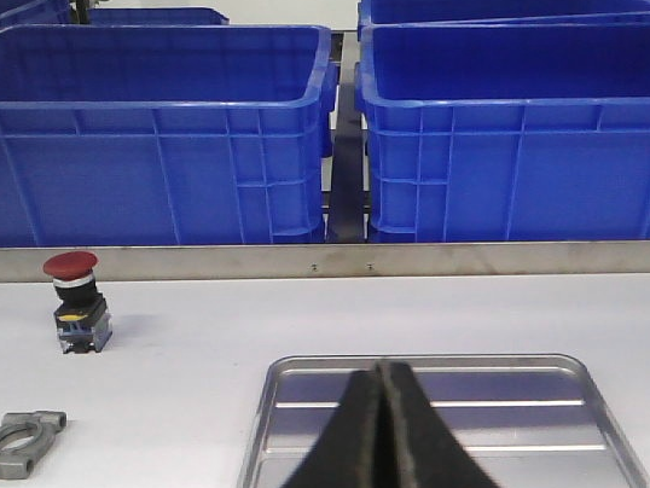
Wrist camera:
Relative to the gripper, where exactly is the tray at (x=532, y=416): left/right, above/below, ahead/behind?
Right 0.105m, down 0.179m and forward 0.245m
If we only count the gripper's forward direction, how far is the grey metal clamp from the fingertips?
0.192m
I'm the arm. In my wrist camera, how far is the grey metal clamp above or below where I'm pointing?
Down 0.175m
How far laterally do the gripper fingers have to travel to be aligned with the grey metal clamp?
Left 0.222m
